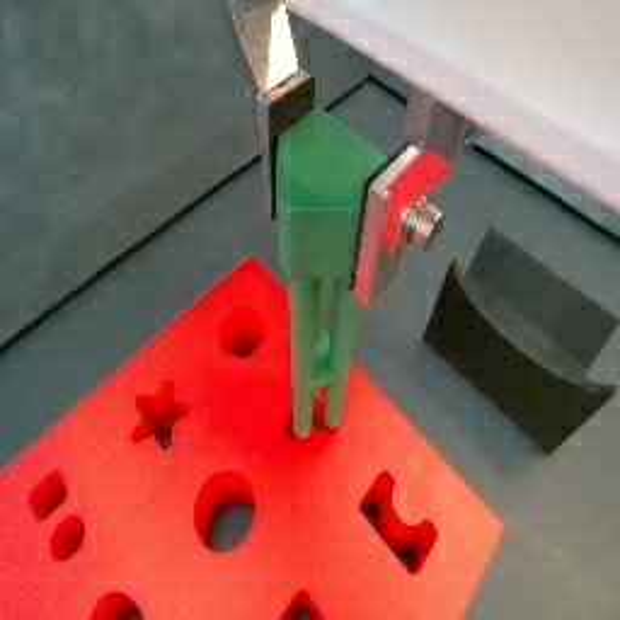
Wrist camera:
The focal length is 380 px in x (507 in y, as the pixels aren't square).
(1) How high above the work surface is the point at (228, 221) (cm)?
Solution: The point at (228, 221) is 0.0 cm above the work surface.
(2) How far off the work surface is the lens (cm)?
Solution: The lens's height over the work surface is 27.6 cm.
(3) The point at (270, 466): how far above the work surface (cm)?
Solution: Relative to the work surface, the height of the point at (270, 466) is 4.9 cm.
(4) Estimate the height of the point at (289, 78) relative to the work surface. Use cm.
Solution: The point at (289, 78) is 20.7 cm above the work surface.
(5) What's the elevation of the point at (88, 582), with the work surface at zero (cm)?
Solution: Measured up from the work surface, the point at (88, 582) is at 4.9 cm.
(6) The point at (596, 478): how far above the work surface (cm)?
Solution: Relative to the work surface, the height of the point at (596, 478) is 0.0 cm.
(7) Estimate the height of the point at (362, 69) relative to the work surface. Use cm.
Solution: Relative to the work surface, the height of the point at (362, 69) is 1.9 cm.
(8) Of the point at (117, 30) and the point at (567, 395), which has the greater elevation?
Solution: Of the point at (117, 30) and the point at (567, 395), the point at (117, 30) is higher.
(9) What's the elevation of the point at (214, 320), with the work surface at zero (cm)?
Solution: Relative to the work surface, the height of the point at (214, 320) is 4.9 cm.
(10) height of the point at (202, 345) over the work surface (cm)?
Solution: Relative to the work surface, the height of the point at (202, 345) is 4.9 cm.
